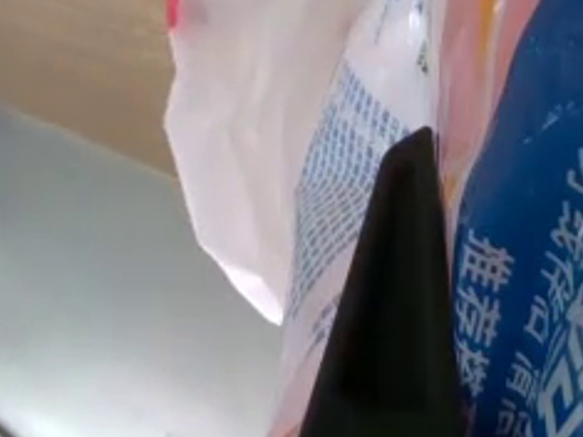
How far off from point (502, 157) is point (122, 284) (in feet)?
6.02

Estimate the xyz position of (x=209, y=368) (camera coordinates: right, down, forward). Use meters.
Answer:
(-0.161, 0.305, 1.707)

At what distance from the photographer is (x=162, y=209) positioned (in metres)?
1.72

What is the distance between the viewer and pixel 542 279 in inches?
2.95

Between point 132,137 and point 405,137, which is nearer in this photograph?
point 405,137

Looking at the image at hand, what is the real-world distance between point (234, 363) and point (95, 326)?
46.3 centimetres

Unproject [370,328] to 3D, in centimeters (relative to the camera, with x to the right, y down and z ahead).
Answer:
(0.9, 1.2, 8.8)

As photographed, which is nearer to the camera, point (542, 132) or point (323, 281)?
point (542, 132)

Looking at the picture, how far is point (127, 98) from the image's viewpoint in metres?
0.44

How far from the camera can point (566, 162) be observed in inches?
2.82

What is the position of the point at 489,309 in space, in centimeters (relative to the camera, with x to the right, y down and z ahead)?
(2.0, 0.9, 8.0)

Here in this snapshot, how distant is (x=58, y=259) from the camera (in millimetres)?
2028

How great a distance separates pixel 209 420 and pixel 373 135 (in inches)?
66.01

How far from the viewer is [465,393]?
8.3 cm

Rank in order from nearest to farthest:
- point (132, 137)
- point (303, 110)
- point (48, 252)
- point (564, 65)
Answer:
1. point (564, 65)
2. point (303, 110)
3. point (132, 137)
4. point (48, 252)

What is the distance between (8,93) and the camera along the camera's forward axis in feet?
1.72

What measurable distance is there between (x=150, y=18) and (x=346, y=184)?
0.30 metres

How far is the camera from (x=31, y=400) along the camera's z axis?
7.362 ft

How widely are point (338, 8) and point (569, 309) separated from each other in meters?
0.21

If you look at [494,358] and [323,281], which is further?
[323,281]

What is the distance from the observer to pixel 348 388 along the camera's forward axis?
0.08 meters

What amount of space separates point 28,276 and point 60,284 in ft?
0.48

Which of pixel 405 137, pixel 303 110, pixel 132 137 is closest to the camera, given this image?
pixel 405 137
